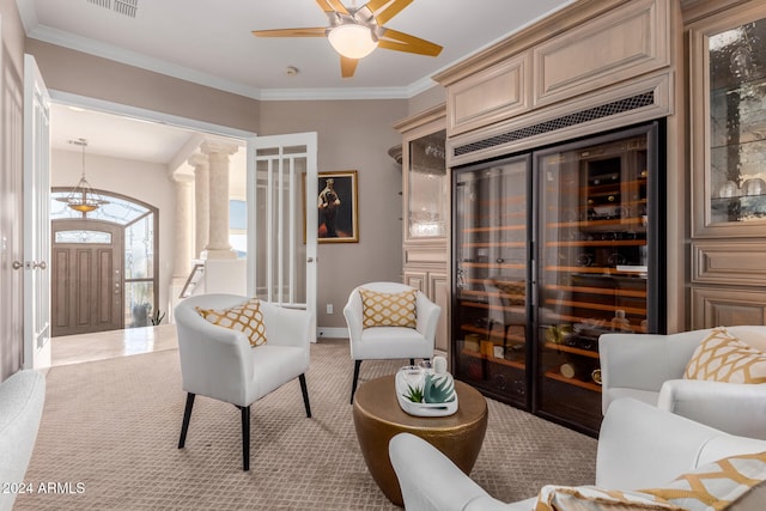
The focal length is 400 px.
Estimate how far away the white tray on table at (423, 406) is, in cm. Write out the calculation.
Endpoints: (396, 395), (457, 395)
Actual span ~ 25.1 cm
Span in the image = 457 - 396 = 61 px
Depth = focal length * actual span / span in the image = 400 * 25.1 / 61 = 164.6 cm
